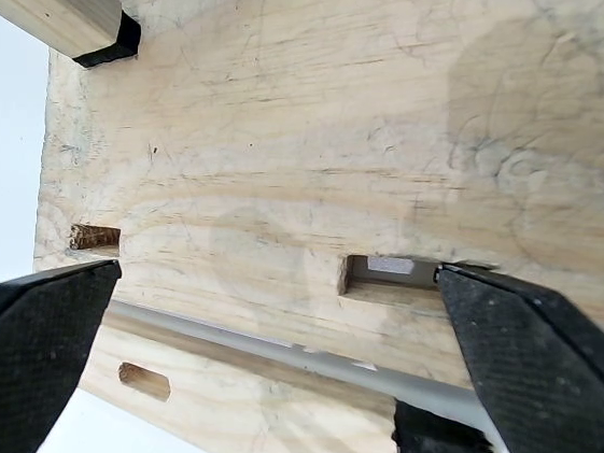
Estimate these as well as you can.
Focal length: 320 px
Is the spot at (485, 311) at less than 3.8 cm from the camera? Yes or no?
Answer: No
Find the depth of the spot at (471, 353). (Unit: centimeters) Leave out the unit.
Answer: 8.7
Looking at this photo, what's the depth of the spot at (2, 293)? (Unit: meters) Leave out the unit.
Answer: 0.065
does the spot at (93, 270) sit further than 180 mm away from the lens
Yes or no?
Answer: No
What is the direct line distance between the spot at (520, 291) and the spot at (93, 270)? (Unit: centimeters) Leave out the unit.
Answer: 10.9
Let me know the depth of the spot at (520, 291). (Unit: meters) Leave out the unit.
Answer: 0.074
